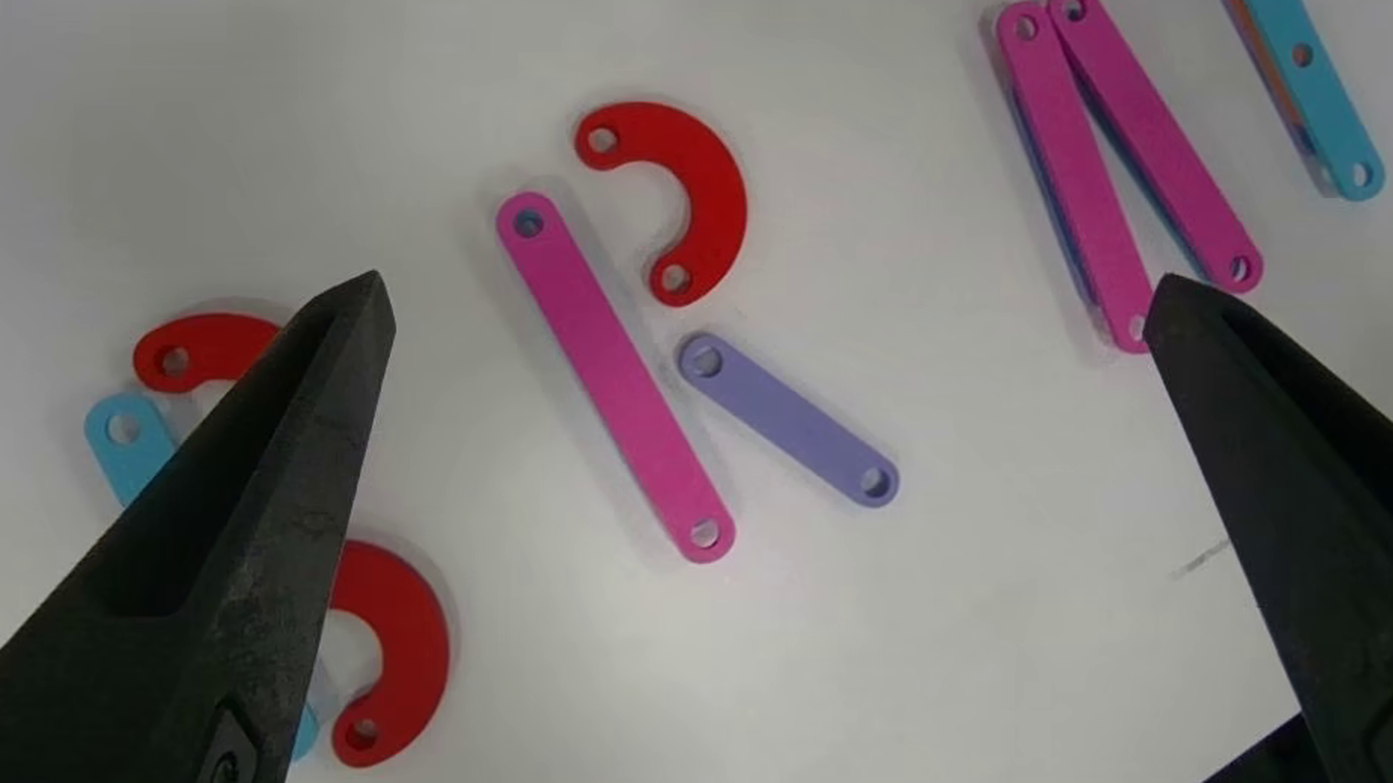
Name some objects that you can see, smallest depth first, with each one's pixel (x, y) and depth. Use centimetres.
- red curved piece: [182, 354]; 29.4 cm
- red curved piece: [407, 622]; 30.1 cm
- purple flat bar: [539, 242]; 30.4 cm
- red curved piece: [613, 136]; 32.1 cm
- purple flat bar: [708, 363]; 32.6 cm

